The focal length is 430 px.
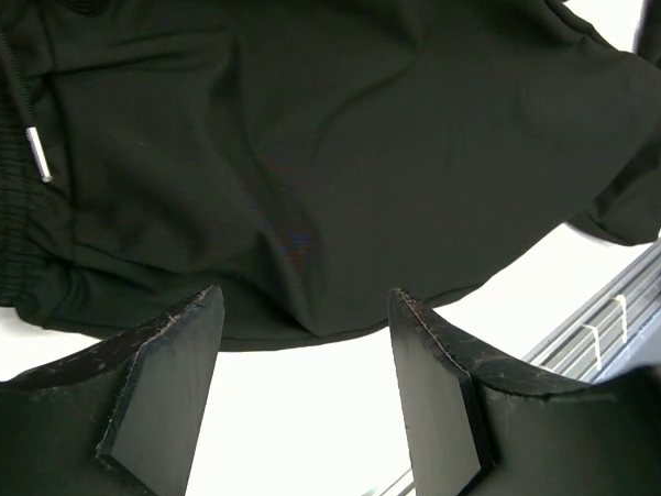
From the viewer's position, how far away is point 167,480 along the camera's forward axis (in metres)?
0.098

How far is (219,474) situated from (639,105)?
461 mm

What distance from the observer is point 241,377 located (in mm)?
247

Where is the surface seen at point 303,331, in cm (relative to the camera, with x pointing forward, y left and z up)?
(24.0, 1.5, -4.7)

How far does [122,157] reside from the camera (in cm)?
17.0

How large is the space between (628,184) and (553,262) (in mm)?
122

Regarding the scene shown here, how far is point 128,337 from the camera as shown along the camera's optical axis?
0.098 metres

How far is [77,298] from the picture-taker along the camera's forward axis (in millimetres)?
178

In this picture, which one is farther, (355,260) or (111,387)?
(355,260)

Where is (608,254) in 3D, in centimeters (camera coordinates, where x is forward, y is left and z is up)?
(49.0, -31.3, -0.7)

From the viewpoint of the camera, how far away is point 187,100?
0.594ft

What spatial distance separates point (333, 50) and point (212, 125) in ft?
0.289

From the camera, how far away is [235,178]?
192mm

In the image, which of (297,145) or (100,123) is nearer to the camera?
(100,123)

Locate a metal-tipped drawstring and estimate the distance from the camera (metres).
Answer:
(25, 103), 0.151 metres

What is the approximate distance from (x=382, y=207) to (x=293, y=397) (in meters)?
0.132

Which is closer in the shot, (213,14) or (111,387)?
(111,387)

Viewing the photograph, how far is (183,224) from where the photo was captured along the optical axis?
190 mm
